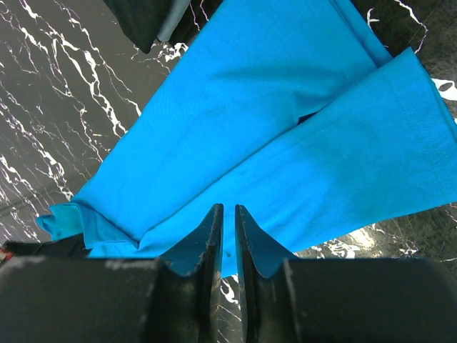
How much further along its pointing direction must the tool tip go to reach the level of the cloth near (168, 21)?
Approx. 17.2cm.

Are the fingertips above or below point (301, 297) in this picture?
Above.

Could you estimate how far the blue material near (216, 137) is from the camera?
Approx. 27.8cm.

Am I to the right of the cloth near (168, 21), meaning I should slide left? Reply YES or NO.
YES.

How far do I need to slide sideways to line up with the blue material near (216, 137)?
Left 1.2cm.

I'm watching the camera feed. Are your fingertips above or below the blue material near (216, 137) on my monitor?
Below.

